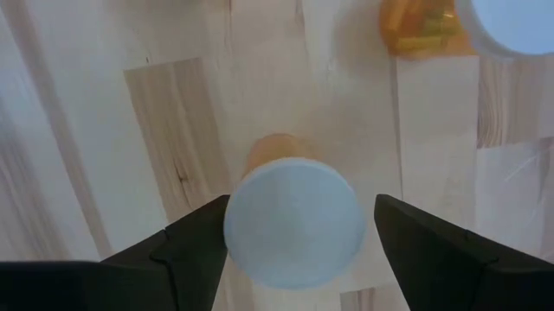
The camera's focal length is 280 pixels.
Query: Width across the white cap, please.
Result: About 4.4 cm, judging by the image.
